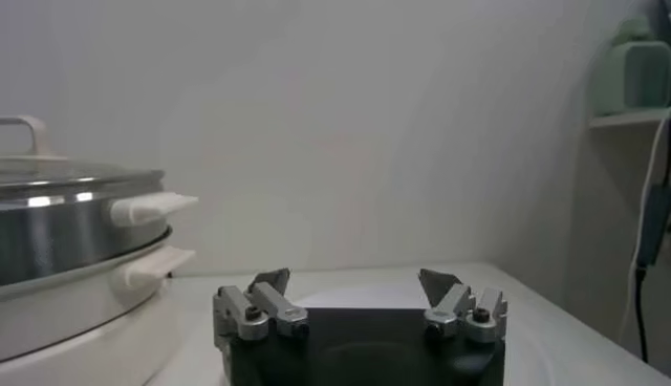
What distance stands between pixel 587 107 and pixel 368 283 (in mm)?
537

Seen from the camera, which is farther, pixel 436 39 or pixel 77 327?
pixel 436 39

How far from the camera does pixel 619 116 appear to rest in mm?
608

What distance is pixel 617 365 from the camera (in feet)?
1.187

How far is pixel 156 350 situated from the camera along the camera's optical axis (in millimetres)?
364

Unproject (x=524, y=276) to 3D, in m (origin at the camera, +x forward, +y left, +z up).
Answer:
(0.700, -0.380, -0.168)

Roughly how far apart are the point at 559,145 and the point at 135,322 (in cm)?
73.9

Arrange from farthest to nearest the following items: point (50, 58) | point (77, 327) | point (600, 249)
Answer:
1. point (600, 249)
2. point (50, 58)
3. point (77, 327)

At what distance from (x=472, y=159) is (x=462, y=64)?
0.579 feet

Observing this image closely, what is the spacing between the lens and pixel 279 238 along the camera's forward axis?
2.157 feet

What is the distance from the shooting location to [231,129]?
62.3cm

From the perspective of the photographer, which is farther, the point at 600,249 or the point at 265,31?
the point at 600,249

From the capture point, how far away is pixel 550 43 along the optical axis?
0.632m

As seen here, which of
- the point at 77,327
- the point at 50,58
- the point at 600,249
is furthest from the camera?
the point at 600,249

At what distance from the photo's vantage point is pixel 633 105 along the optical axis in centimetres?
60.2

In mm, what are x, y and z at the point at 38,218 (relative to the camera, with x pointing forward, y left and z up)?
(260, 231, -18)

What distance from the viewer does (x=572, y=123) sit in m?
0.655

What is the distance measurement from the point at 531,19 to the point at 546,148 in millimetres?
240

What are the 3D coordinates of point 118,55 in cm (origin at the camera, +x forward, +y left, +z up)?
(60.5, 39.2, 24.8)

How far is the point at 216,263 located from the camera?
2.163 ft

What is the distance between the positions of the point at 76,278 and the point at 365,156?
1.538 ft

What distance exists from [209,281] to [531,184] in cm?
64.7
